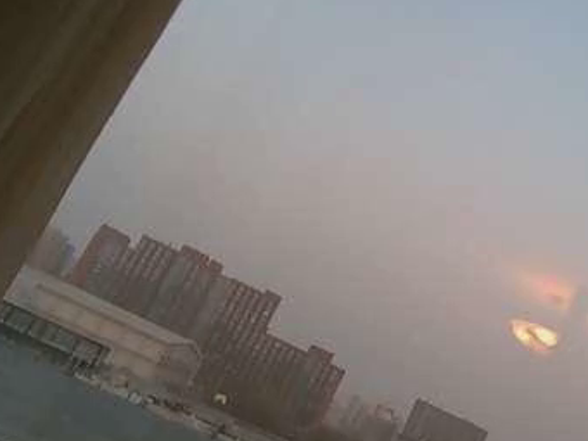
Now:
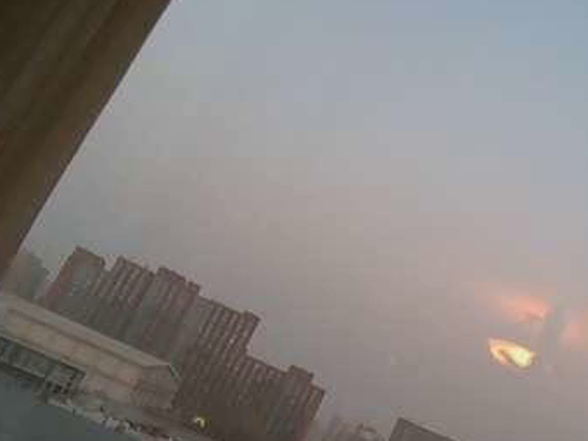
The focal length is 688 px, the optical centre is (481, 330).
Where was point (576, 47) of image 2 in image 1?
out of view
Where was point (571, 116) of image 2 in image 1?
out of view
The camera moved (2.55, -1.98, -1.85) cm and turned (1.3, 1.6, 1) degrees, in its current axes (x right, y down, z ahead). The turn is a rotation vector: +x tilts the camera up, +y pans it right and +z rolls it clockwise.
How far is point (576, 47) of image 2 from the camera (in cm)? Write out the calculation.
Same point in image 1: out of view, so can't triangulate
Estimated depth ≈ 138.9 cm
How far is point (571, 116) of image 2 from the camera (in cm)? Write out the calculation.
Same point in image 1: out of view, so can't triangulate
Estimated depth ≈ 136.6 cm
